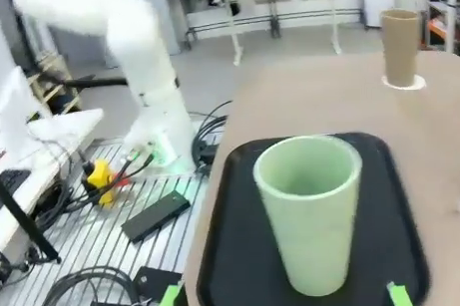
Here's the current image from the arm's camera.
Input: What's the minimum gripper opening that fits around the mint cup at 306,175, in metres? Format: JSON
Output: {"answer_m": 0.079}
